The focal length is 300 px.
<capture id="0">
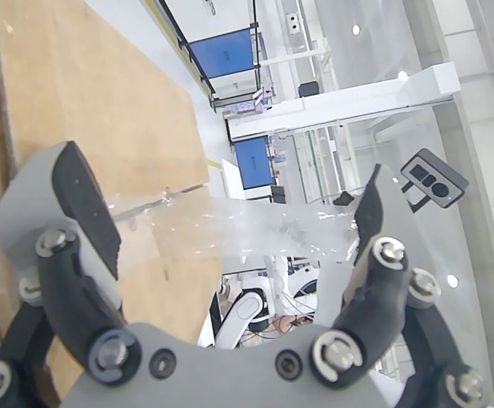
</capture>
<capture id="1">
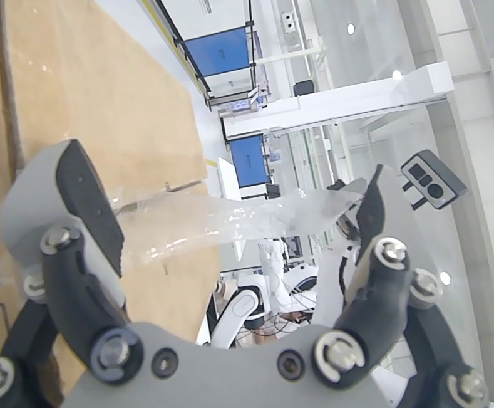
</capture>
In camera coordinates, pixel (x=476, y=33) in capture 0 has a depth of 5.4 metres.
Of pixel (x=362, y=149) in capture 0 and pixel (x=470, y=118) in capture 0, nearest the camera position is pixel (x=470, y=118) in capture 0.
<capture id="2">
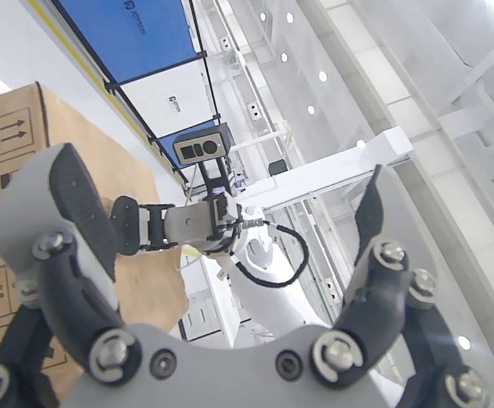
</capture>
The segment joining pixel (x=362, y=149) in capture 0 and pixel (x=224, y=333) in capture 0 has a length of 7.1 metres.
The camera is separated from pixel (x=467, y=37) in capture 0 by 5.4 metres.
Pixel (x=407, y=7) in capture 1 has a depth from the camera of 6.0 metres.
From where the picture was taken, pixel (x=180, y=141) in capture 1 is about 0.3 metres away.
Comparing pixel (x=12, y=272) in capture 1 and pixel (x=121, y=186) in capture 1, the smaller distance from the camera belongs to pixel (x=12, y=272) in capture 1.
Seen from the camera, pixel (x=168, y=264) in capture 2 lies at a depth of 0.5 metres.
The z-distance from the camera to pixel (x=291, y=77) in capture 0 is 6.9 metres.
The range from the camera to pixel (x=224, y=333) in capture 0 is 2.0 metres.
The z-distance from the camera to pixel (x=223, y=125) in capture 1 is 7.3 metres.
